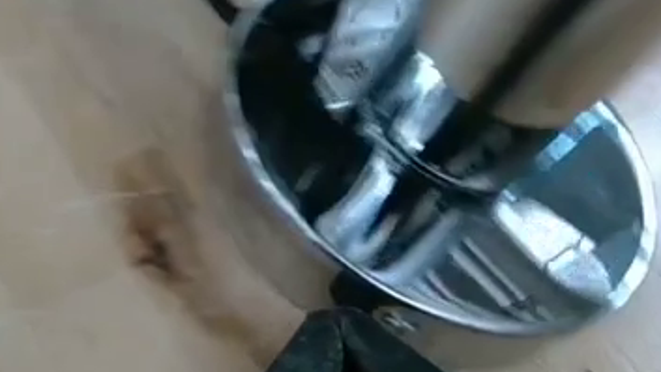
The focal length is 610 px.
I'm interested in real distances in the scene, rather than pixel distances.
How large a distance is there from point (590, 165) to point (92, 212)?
114mm

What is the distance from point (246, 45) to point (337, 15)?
0.025m

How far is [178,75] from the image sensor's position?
146mm

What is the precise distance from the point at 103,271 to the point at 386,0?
0.306ft

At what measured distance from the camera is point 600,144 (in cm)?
15.2

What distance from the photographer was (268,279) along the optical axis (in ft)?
0.384

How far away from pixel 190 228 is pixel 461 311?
5.6cm

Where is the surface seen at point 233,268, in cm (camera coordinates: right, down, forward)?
(-1.9, 1.6, 11.7)

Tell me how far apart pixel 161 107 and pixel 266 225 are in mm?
40

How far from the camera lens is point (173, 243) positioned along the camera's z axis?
11.8 cm

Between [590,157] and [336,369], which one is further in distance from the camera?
[590,157]

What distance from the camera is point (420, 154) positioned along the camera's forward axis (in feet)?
0.403

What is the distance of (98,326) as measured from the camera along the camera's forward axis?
0.107 metres

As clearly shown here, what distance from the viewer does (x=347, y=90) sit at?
0.134 m

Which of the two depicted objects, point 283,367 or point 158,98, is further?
point 158,98

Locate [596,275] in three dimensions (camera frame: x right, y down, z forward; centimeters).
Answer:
(5.6, 1.9, 12.9)

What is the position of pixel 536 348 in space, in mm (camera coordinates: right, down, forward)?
(43, 35, 127)

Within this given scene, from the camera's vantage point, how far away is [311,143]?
12.5cm

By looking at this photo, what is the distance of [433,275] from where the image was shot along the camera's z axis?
0.385 ft

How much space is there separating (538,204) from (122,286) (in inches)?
3.52
